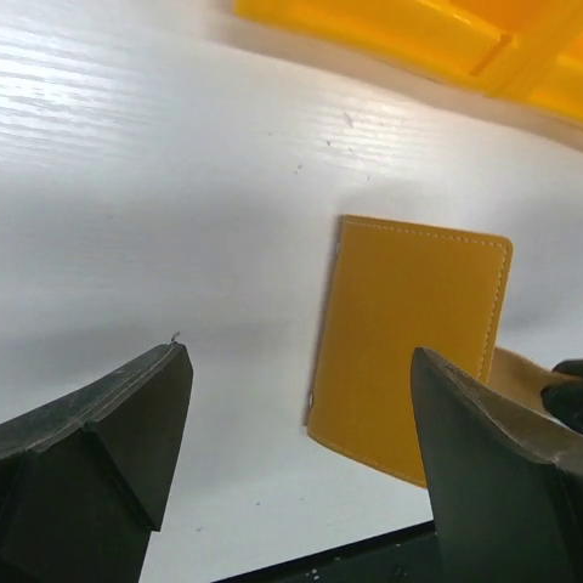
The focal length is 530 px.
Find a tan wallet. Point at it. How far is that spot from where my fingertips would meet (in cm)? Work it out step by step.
Where the fingertips would meet: at (297, 356), depth: about 14.9 cm
Tan wallet: at (419, 276), depth: about 21.5 cm
Forward = object depth - fingertip depth = 21.5 - 14.9 = 6.6 cm
Right of the fingertips: about 4.8 cm
Down from the fingertips: about -2.5 cm
Total distance = sqrt(forward^2 + right^2 + down^2) = sqrt(6.6^2 + 4.8^2 + (-2.5)^2) = 8.5 cm
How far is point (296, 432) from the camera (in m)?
0.253
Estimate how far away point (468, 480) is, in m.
0.093
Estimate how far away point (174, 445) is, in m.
0.137
